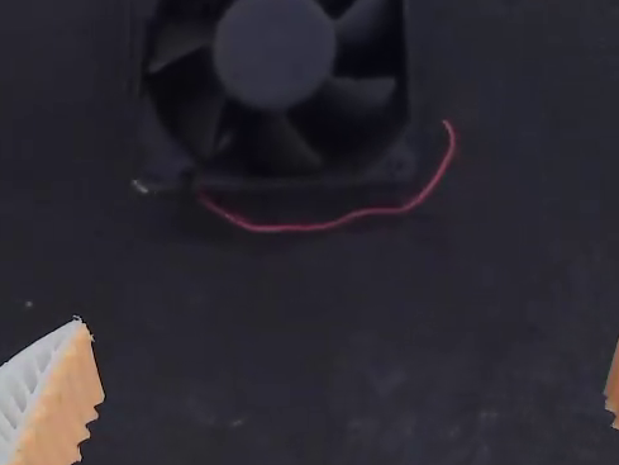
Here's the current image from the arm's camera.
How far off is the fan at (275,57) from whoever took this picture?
23.3 centimetres
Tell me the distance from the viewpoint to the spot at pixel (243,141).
24.1 centimetres
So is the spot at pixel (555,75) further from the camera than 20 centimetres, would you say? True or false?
True
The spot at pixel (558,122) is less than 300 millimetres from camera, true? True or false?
True
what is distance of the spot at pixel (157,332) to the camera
26.5 centimetres
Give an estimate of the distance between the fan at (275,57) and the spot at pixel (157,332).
11.4 centimetres
